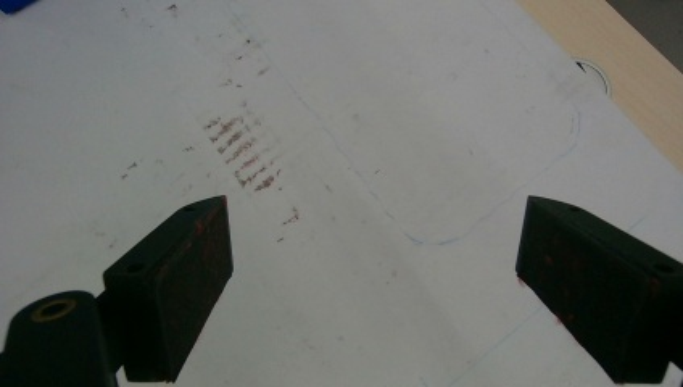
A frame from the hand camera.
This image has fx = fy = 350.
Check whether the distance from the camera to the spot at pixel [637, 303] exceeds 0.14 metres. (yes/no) No.
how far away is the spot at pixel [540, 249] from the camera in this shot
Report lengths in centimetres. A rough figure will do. It's 9 centimetres away.
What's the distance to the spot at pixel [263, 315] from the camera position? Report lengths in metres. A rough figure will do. Roughly 0.26 metres from the viewpoint.
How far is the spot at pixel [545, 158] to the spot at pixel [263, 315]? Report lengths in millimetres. About 262 millimetres.
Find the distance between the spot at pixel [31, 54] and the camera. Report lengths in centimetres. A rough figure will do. Its depth is about 32 centimetres.
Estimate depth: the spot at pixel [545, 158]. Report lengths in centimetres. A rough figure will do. I'd estimate 29 centimetres.
